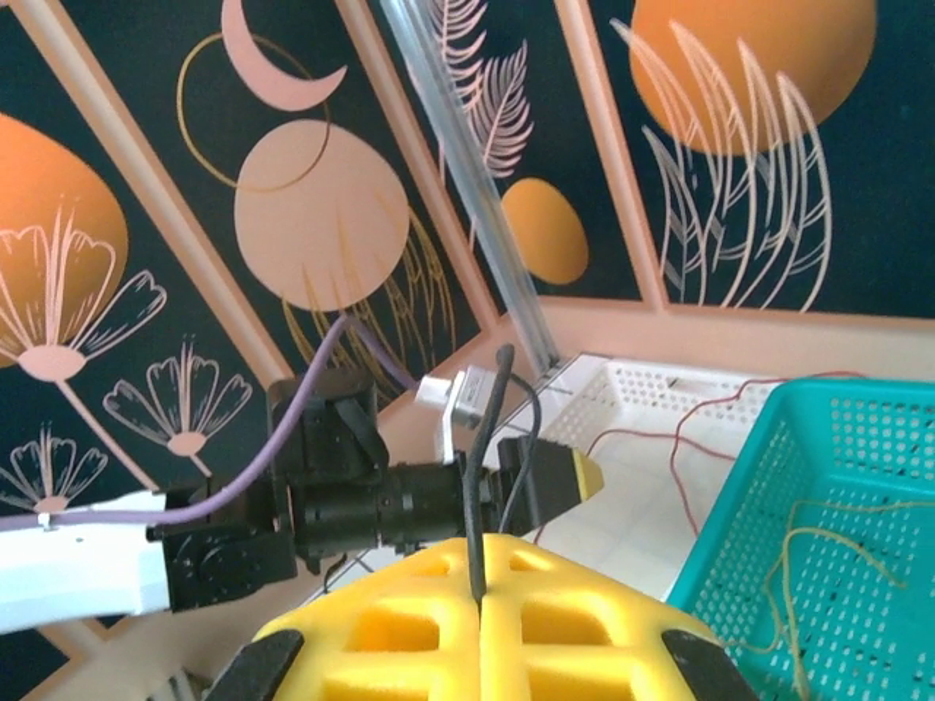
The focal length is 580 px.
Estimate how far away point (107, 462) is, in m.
0.660
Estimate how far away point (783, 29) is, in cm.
51.8
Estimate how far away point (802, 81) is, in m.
0.530
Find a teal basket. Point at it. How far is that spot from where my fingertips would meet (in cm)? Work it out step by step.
Where the fingertips would meet: pixel (480, 569), depth ≈ 9.3 cm
Teal basket: pixel (833, 441), depth ≈ 58.0 cm
Forward = object depth - fingertip depth = 58.0 - 9.3 = 48.7 cm
Right of the fingertips ≈ 36.9 cm
Down from the fingertips ≈ 5.2 cm
Straight-line distance = √(forward² + right² + down²) = √(48.7² + 36.9² + 5.2²) = 61.3 cm
